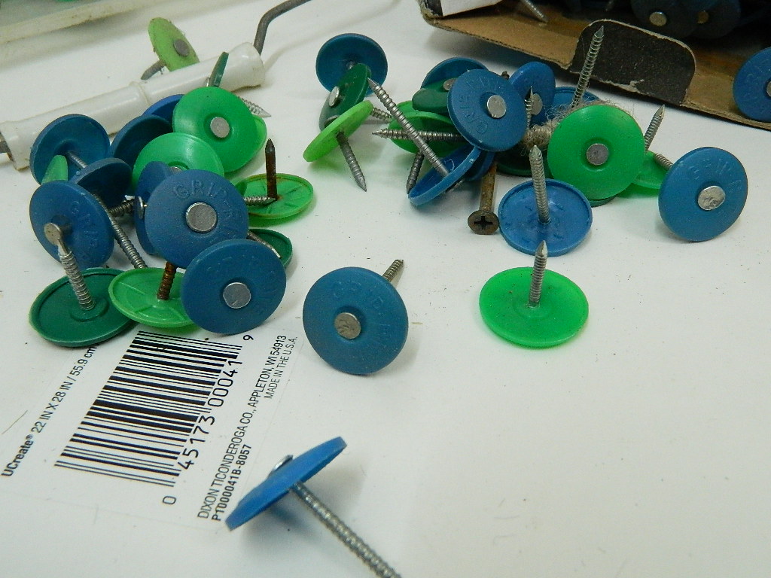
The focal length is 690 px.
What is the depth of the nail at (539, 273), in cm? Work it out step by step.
Endpoints: (544, 240), (532, 306)
Real size ≈ 1.5 cm
Size in the image = sqrt((544 - 532)^2 + (306 - 240)^2) = 67 px
Depth = focal length * real size / size in the image = 690 * 1.5 / 67 = 15.4 cm
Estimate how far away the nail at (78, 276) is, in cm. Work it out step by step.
Endpoints: (60, 243), (90, 309)
Real size ≈ 1.7 cm
Size in the image = sqrt((90 - 60)^2 + (309 - 243)^2) = 72 px
Depth = focal length * real size / size in the image = 690 * 1.7 / 72 = 16.3 cm
